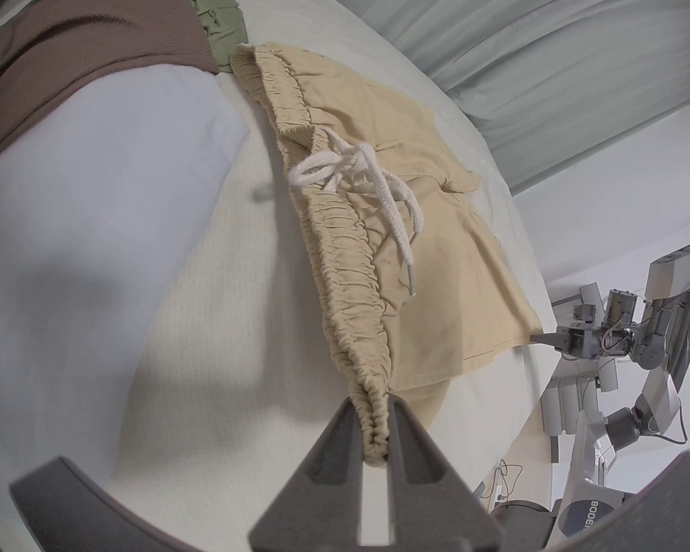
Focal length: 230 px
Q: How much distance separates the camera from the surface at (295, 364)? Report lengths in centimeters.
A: 11.9 cm
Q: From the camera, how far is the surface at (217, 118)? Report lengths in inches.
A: 4.8 in
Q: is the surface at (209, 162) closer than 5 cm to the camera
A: No
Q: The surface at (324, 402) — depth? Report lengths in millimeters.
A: 119 mm
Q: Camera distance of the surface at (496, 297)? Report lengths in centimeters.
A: 28.7 cm
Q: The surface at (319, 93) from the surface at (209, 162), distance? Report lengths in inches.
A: 4.4 in
